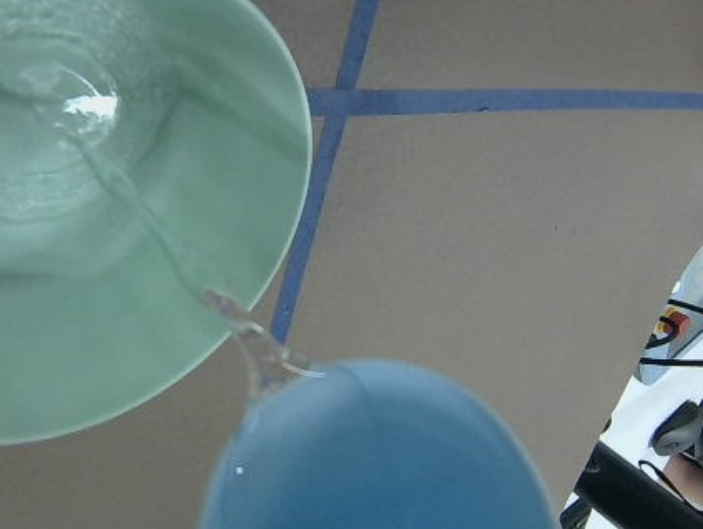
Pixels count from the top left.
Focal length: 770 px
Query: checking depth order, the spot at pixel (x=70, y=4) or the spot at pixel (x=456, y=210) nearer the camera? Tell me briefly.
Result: It looks like the spot at pixel (x=70, y=4) is nearer.
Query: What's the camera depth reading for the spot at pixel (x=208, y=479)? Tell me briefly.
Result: The depth is 32.3 cm.
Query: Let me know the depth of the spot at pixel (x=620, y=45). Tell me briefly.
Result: About 36.9 cm from the camera.
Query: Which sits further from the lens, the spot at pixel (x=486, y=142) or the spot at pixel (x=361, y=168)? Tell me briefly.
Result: Looks like the spot at pixel (x=486, y=142).
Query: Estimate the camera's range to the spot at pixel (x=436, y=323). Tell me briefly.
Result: It's about 38.4 cm away.
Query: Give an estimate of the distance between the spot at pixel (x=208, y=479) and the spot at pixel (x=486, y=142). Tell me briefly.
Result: The distance is about 18.6 cm.
